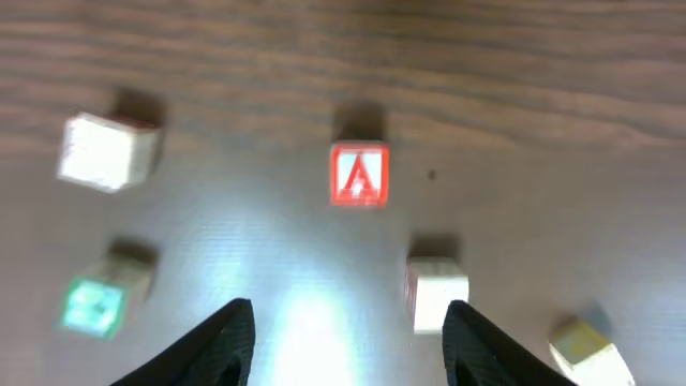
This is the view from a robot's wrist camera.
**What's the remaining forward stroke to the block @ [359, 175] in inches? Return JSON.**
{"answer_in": 3.8}

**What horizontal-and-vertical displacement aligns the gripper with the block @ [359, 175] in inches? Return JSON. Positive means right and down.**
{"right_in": 0.3, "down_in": 0.0}

